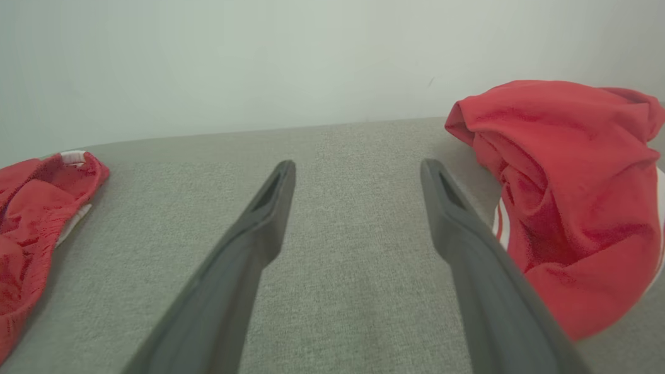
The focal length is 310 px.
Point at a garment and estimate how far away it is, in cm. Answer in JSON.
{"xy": [558, 135], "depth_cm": 21.5}
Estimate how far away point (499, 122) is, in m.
0.24
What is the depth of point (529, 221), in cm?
20.4
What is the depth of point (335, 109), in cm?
56.7
